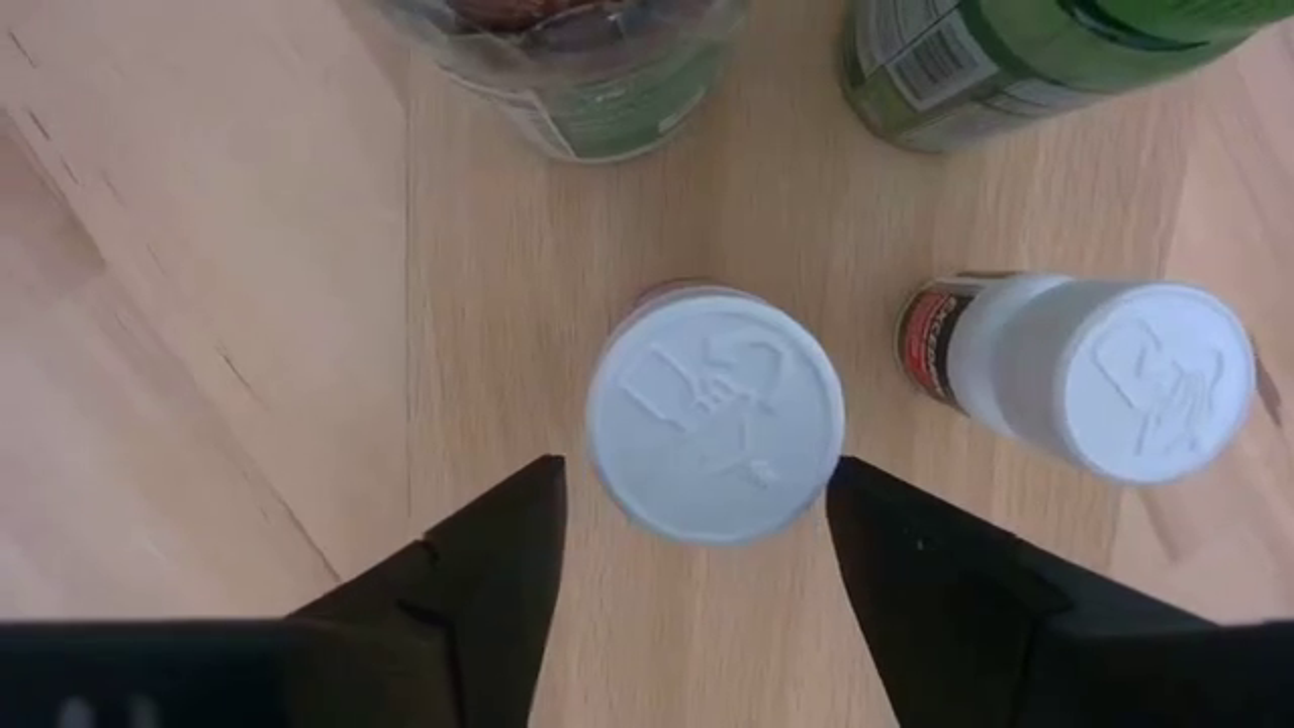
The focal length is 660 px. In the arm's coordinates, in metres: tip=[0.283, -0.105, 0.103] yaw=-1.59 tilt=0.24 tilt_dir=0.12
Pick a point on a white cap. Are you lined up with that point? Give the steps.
White cap: at (716, 401)
Going straight down, the gripper lands at: (706, 479)
Gap right in the picture ≈ 0.001 m
Gap up in the picture ≈ 0.016 m
Picture right, in the arm's axes = (cos(yaw), sin(yaw)) = (cos(-1.59), sin(-1.59)) = (-0.019, -1.000)
Picture up, in the arm's axes = (-sin(yaw), cos(yaw)) = (1.000, -0.019)
Move = gap right × picture right + gap up × picture up = 0.001 × (-0.019, -1.000) + 0.016 × (1.000, -0.019) = (0.016, -0.001) m
Goal = tip + move = (0.283, -0.105) + (0.016, -0.001) = (0.299, -0.106) m
Distance to move = √(0.016² + (-0.001)²) = 0.016 m
Lined up (within 0.02 m)? 0.016 < 0.02, so yes
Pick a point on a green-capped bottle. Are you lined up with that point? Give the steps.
Green-capped bottle: at (959, 67)
Going straight down, the gripper lands at: (706, 479)
Gap right in the picture ≈ 0.044 m
Gap up in the picture ≈ 0.071 m
Picture right, in the arm's axes = (cos(yaw), sin(yaw)) = (cos(-1.59), sin(-1.59)) = (-0.019, -1.000)
Picture up, in the arm's axes = (-sin(yaw), cos(yaw)) = (1.000, -0.019)
Move = gap right × picture right + gap up × picture up = 0.044 × (-0.019, -1.000) + 0.071 × (1.000, -0.019) = (0.070, -0.045) m
Goal = tip + move = (0.283, -0.105) + (0.070, -0.045) = (0.353, -0.150) m
Distance to move = √(0.070² + (-0.045)²) = 0.083 m
Lined up (within 0.02 m)? 0.083 ≥ 0.02, so no
